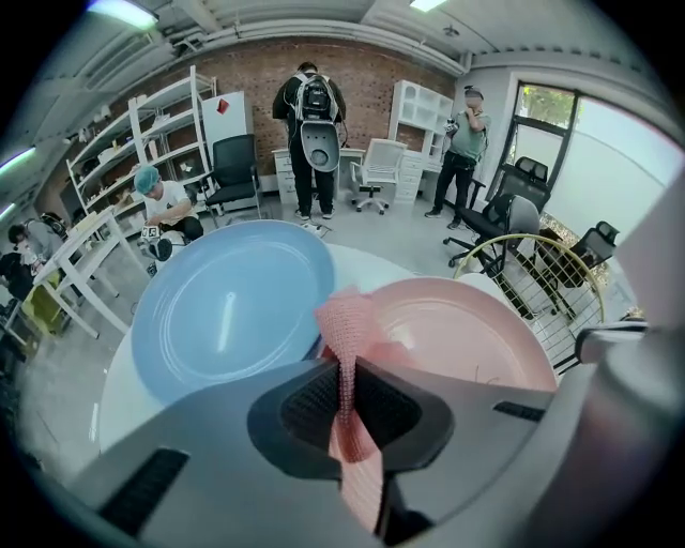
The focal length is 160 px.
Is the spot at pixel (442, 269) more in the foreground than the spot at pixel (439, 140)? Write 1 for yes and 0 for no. 1
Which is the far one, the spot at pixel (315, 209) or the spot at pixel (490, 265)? the spot at pixel (315, 209)
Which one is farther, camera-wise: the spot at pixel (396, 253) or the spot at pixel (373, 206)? the spot at pixel (373, 206)
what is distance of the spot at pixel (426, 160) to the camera 1.92 meters
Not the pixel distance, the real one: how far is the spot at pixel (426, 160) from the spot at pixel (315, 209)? 1.79 meters
